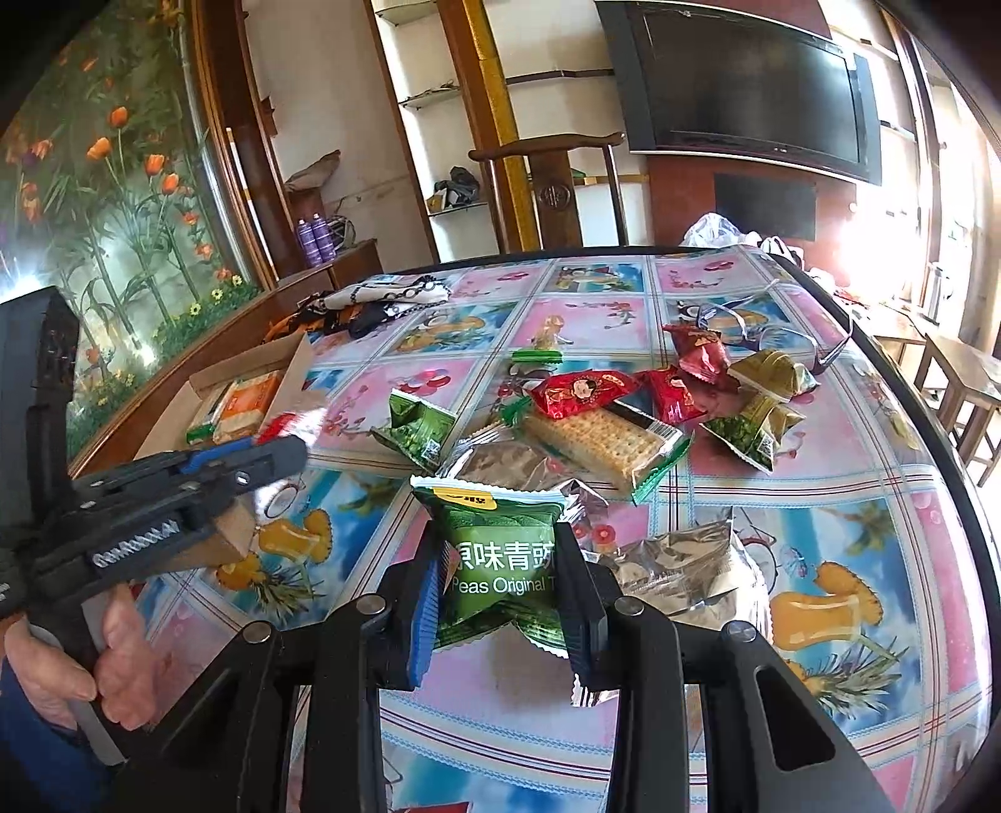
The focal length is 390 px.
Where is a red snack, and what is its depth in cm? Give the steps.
Position in the image: (568, 393)
Edge pixels: (579, 372), (590, 409)
Size in the image = √((590 − 579)² + (409 − 372)²) = 39 px
Actual size ≈ 2.3 cm
Distance from the camera = focal length × actual size / size in the image = 390 × 2.3 / 39 = 23.0 cm
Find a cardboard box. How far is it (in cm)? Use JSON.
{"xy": [179, 410], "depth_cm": 37.4}
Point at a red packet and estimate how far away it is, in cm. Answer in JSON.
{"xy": [675, 404], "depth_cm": 22.3}
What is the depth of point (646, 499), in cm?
19.1
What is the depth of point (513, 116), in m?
1.134
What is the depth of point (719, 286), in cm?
37.7
